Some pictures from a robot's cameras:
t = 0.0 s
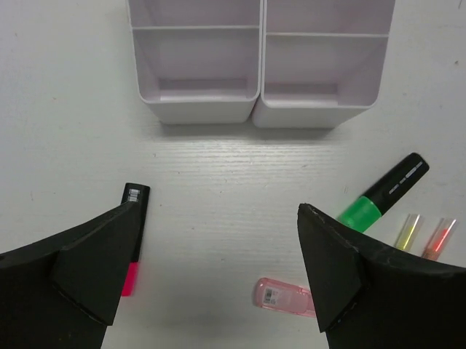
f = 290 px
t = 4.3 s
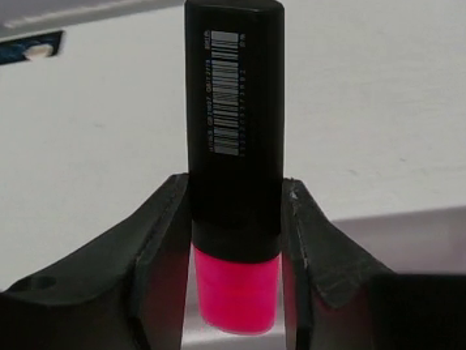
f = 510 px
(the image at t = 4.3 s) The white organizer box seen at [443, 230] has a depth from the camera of 22.3 cm.
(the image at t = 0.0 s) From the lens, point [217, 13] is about 26.3 cm away.
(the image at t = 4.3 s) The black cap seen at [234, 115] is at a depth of 12.4 cm.
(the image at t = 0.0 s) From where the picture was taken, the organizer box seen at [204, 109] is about 24.1 cm away.
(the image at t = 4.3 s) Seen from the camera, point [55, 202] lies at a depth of 43.5 cm.
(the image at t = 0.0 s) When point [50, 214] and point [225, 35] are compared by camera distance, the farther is point [50, 214].
